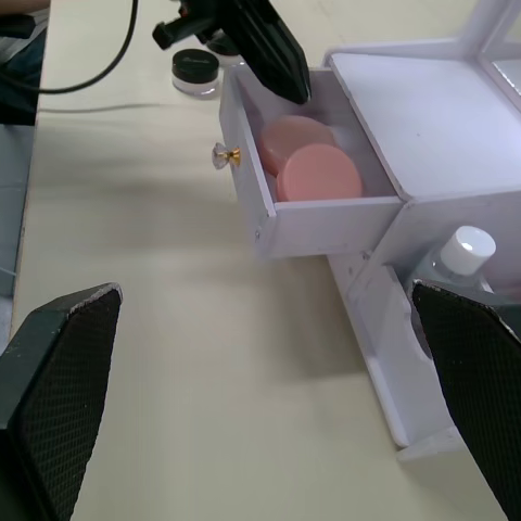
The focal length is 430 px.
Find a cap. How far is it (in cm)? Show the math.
Location: (471, 246)
Edge pixels: (449, 269), (484, 232)
Size in pixels = sqrt((484 - 449)^2 + (269 - 232)^2) = 51 px
Physical size: about 2.8 cm
Depth = focal length * physical size / size in pixels = 430 * 2.8 / 51 = 23.6 cm
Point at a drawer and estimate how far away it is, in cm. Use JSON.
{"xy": [348, 225], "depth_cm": 24.9}
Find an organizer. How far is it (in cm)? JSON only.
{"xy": [449, 152], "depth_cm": 26.9}
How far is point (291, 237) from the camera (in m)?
0.25
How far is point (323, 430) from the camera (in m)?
0.30
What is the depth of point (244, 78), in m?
0.31
